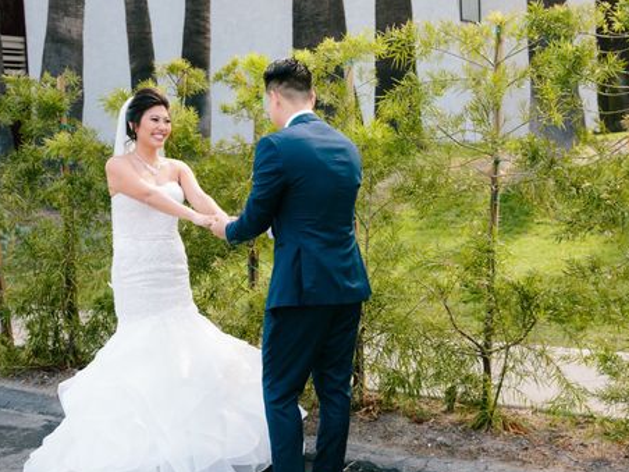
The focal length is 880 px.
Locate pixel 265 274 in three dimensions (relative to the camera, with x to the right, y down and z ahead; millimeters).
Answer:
(-343, 270, 6072)

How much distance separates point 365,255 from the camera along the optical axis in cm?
555

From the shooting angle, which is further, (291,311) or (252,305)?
(252,305)

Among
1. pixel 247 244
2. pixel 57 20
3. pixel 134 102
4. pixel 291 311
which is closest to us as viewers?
pixel 291 311

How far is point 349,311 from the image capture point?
437cm

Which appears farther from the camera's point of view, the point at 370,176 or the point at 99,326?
the point at 99,326

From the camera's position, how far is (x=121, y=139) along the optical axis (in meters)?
5.23

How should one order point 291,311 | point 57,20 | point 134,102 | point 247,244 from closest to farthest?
point 291,311 → point 134,102 → point 247,244 → point 57,20

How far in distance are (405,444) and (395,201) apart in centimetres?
146

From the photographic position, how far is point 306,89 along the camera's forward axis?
4352 mm

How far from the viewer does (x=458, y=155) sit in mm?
5143

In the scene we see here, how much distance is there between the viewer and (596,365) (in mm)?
4768

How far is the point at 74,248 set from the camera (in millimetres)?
6689

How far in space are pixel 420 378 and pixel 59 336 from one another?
3.12 meters

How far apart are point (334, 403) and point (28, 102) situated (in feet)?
12.5

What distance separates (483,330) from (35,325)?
3648 mm

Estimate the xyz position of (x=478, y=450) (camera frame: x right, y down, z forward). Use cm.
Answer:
(93, 122, 503)

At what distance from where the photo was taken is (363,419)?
18.4 feet

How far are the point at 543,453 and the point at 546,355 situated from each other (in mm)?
541

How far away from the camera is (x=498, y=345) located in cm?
514

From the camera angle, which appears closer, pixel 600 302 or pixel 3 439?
pixel 600 302

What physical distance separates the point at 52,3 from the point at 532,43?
363 inches

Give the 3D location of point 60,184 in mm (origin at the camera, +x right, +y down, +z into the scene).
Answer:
(-1897, -385, 6513)
